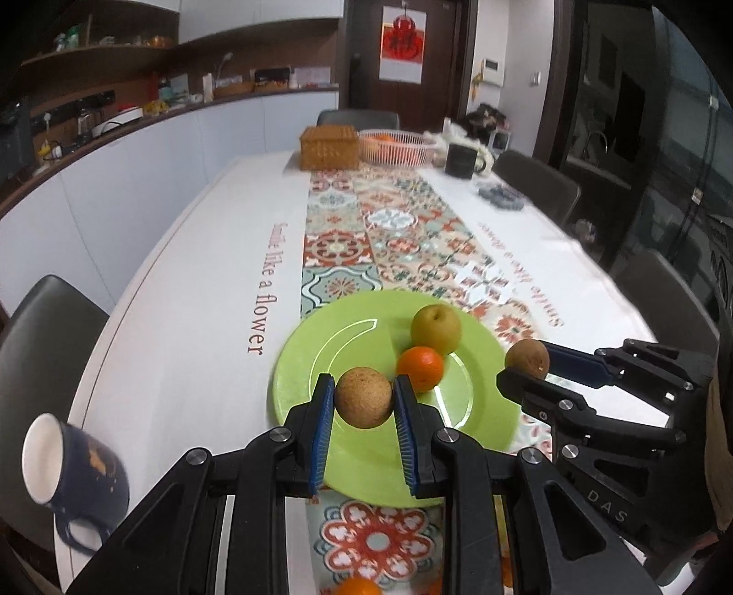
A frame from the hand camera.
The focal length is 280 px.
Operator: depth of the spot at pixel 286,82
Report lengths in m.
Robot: Maybe 1.315 meters.
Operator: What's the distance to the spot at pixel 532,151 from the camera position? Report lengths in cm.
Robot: 138.6 centimeters.
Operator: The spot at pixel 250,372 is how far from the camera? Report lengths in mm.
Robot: I'd say 251 millimeters.
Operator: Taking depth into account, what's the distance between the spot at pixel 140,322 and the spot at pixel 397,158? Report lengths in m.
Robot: Estimated: 0.735 meters.
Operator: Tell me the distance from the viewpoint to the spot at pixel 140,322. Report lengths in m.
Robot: Roughly 0.283 meters from the viewpoint.
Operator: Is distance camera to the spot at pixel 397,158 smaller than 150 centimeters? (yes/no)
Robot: yes
